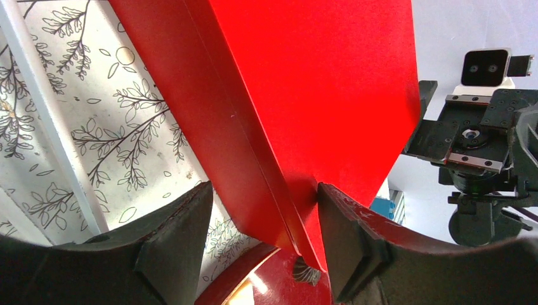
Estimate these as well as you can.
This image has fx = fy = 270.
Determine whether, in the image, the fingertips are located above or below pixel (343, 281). Above.
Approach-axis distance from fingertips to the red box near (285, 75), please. 3.1cm.
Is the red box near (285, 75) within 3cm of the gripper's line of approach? No.
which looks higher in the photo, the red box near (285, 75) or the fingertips The red box near (285, 75).
